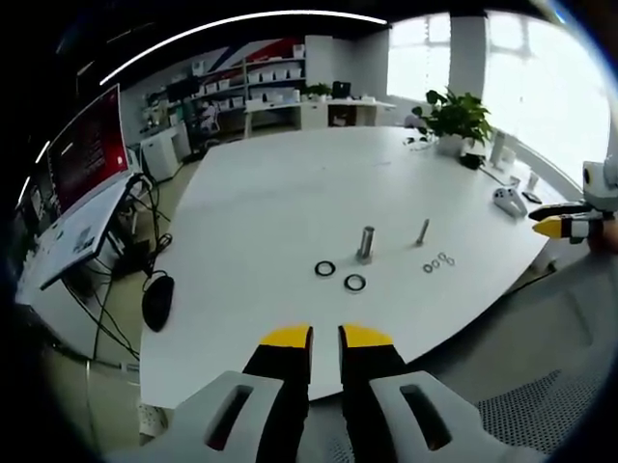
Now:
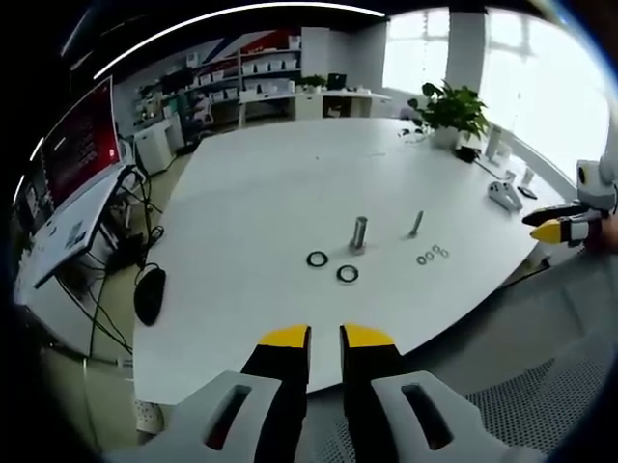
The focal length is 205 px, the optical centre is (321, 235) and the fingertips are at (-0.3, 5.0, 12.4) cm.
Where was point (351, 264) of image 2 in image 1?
[358, 273]
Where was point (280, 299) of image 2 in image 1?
[287, 307]
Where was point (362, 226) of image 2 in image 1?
[369, 235]
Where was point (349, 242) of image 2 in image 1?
[356, 251]
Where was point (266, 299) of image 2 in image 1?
[273, 307]
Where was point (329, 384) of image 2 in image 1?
[333, 392]
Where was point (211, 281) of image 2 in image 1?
[219, 289]
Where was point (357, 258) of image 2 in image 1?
[364, 268]
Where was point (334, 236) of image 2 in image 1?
[341, 246]
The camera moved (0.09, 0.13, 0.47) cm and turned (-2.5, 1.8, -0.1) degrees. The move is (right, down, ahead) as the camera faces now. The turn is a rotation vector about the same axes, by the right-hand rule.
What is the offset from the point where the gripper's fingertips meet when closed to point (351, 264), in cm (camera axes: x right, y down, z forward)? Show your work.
In image 1: (358, 273)
Lens distortion: small
Corrected for the turn = (358, 273) rotated by (2.5, -1.8, 0.1) degrees = (351, 264)
Shift in x = 351 - 351 = 0 px, too small to triangulate
Depth ≈ 33.6 cm
Right of the camera ≈ 5.0 cm
Down from the camera ≈ 5.0 cm
From the fingertips = (right, down, depth) - fingertips = (5.0, 5.0, 33.6) - (-0.3, 5.0, 12.4) = (5.3, 0.0, 21.2) cm
Between the fingers? no
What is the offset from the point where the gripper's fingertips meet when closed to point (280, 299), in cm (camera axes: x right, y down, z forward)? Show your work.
In image 1: (287, 307)
Lens distortion: small
Corrected for the turn = (287, 307) rotated by (2.5, -1.8, 0.1) degrees = (281, 297)
Shift in y = 297 - 299 = -2 px, too small to triangulate
Depth ≈ 29.0 cm
Right of the camera ≈ -6.1 cm
Down from the camera ≈ 9.6 cm
From the fingertips = (right, down, depth) - fingertips = (-6.1, 9.6, 29.0) - (-0.3, 5.0, 12.4) = (-5.8, 4.6, 16.6) cm
Between the fingers? no
